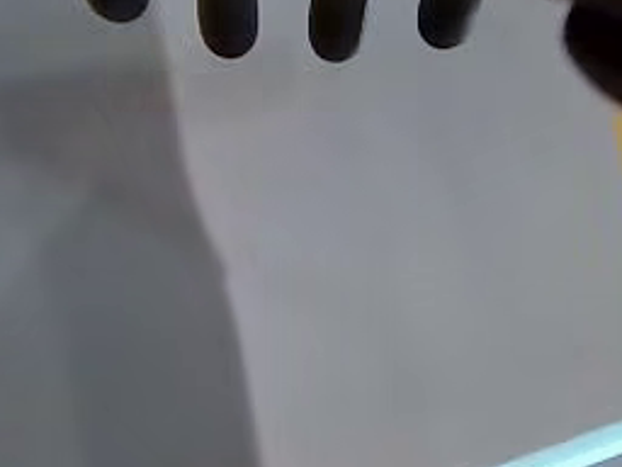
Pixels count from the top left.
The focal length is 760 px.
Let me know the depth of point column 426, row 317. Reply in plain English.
The distance from the camera to point column 426, row 317 comes out to 30.3 inches.

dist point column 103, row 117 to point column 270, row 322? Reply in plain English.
From point column 103, row 117 to point column 270, row 322 it is 10.0 inches.

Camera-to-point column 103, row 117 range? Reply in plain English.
From the lens, point column 103, row 117 is about 28.6 inches away.

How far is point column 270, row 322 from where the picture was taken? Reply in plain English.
Point column 270, row 322 sits 28.9 inches from the camera.

